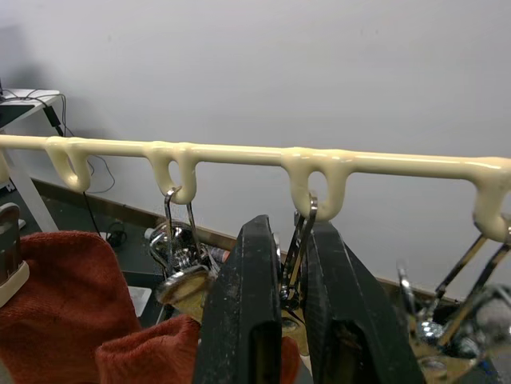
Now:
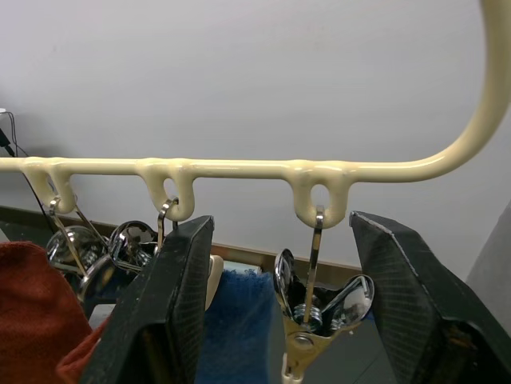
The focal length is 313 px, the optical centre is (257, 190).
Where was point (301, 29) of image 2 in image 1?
[354, 33]
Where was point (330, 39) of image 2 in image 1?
[383, 46]
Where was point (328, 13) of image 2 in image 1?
[385, 19]
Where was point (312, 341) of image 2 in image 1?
moved
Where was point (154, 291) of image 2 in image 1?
on the gripper
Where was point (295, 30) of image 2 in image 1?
[347, 35]
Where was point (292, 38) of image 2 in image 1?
[344, 42]
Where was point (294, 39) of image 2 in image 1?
[346, 43]
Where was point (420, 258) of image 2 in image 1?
on the gripper
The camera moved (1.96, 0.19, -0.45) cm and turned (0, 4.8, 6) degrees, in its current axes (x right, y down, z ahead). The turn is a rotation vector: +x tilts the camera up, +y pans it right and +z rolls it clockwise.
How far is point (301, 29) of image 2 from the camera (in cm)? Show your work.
In image 1: (354, 33)
Lens distortion: small
Corrected for the turn = (354, 33) rotated by (0, -4.8, -6) degrees = (310, 28)
Disparity in x = 310 - 301 = 9 px, too small to triangulate
Depth by eye ≈ 69.8 cm
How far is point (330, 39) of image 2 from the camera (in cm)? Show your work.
In image 1: (383, 46)
Lens distortion: small
Corrected for the turn = (383, 46) rotated by (0, -4.8, -6) degrees = (338, 39)
Disparity in x = 338 - 330 = 8 px, too small to triangulate
Depth by eye ≈ 69.5 cm
